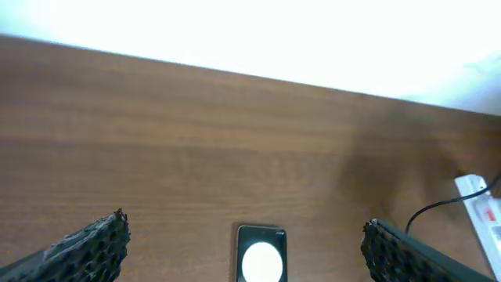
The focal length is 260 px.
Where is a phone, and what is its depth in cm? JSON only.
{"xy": [261, 240], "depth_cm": 33.9}
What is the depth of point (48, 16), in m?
0.31
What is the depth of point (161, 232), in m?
0.31
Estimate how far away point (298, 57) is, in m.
0.43
